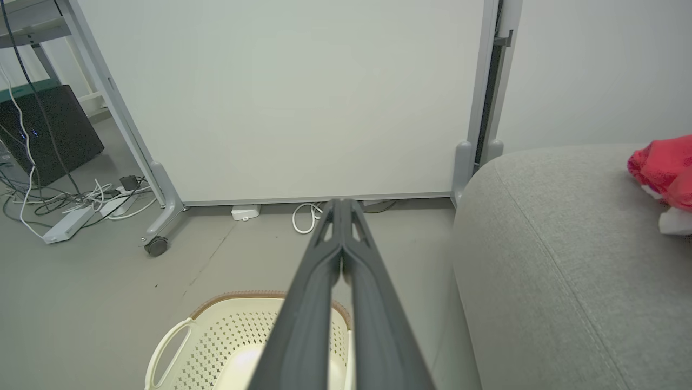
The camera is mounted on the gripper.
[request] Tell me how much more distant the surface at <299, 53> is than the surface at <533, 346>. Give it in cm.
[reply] 39.4 cm.
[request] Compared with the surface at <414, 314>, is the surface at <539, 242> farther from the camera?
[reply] Nope.
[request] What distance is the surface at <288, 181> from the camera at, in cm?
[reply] 83.8 cm.
